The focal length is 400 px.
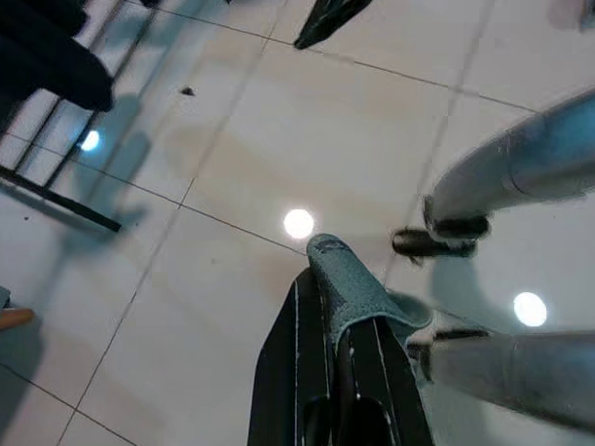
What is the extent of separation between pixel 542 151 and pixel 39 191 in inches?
37.08

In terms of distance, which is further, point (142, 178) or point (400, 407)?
point (142, 178)

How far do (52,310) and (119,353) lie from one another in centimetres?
22.7

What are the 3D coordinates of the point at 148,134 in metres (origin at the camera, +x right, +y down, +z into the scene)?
(-0.425, -0.252, 1.111)

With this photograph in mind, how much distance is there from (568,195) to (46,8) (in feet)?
3.181

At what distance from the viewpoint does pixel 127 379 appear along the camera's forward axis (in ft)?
3.009

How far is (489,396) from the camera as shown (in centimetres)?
42.2

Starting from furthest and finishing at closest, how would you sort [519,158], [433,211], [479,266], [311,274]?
[479,266] → [433,211] → [519,158] → [311,274]

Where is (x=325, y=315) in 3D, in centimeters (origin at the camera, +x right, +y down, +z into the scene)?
(0.6, 1.9, 8.1)

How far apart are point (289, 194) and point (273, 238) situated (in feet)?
0.388

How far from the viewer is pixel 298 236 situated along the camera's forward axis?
0.946 metres

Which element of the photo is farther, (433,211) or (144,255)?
(144,255)

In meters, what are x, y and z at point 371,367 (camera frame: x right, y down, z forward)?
(0.013, 0.026, 0.069)

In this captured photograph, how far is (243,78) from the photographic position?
1.115 m

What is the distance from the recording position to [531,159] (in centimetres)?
38.9

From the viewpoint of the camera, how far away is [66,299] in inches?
39.16

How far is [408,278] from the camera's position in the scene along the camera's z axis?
0.873m

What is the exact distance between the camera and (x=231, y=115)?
1.084 meters

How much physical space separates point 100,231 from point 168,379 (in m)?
0.432

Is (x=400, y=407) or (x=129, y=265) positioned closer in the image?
(x=400, y=407)

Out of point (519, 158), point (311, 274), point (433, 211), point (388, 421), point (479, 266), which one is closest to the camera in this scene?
point (388, 421)

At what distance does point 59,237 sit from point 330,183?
744 mm

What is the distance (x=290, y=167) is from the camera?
3.287 ft
